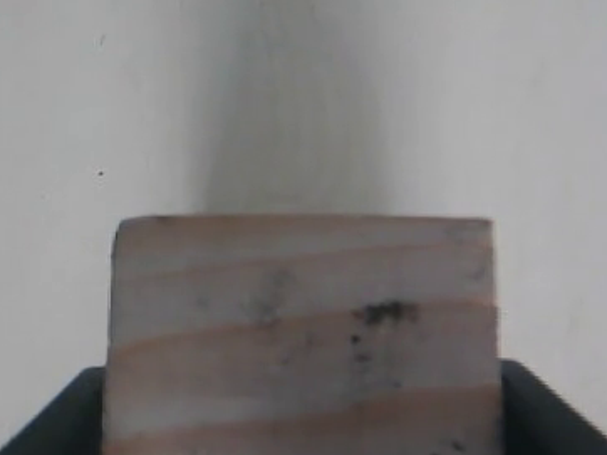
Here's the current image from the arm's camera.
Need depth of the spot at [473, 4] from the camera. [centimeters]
From where the picture was taken, the spot at [473, 4] is about 33.3 cm away.
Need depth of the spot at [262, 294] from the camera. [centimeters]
From where the picture was taken, the spot at [262, 294] is about 10.4 cm away.
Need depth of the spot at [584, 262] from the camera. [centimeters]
From where the picture was taken, the spot at [584, 262] is about 30.9 cm away.
